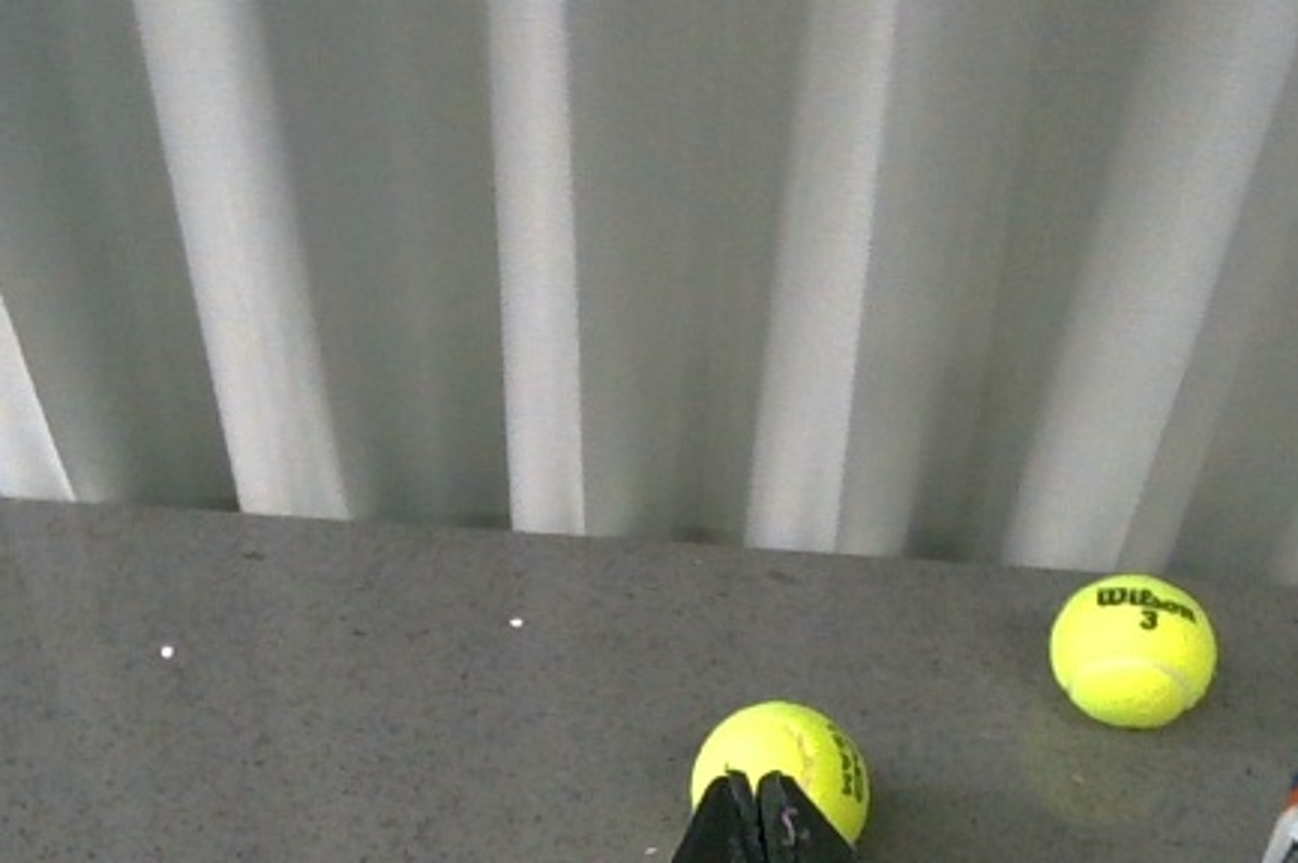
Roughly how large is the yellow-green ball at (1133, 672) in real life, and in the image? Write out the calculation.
Real span ≈ 6.7 cm
Opposite edges: (1133, 576), (1133, 726)
Span in the image = 726 − 576 = 150 px
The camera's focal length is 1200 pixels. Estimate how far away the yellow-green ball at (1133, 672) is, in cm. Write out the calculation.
Depth = focal length × real span ÷ span in the image = 1200 × 6.7 ÷ 150 = 53.6 cm
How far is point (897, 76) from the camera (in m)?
0.502
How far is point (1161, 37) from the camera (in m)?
0.502
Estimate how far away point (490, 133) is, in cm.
54.9
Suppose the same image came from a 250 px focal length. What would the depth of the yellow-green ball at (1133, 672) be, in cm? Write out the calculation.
Depth = focal length × real span ÷ span in the image = 250 × 6.7 ÷ 150 = 11.2 cm
